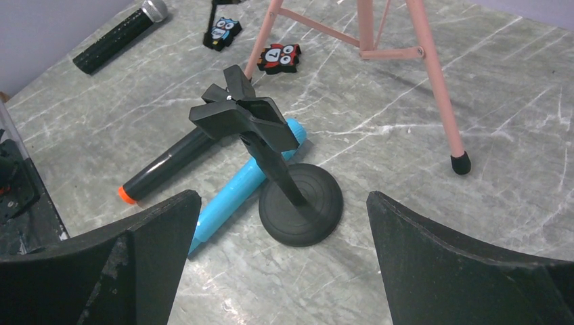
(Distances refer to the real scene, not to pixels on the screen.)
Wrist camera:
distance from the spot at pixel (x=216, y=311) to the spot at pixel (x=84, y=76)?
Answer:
about 23.7 in
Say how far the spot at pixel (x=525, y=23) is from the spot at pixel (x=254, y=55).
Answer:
about 15.9 in
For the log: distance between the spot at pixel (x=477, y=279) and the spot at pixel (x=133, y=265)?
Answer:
about 3.7 in
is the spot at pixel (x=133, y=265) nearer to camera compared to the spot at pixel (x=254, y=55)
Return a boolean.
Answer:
true
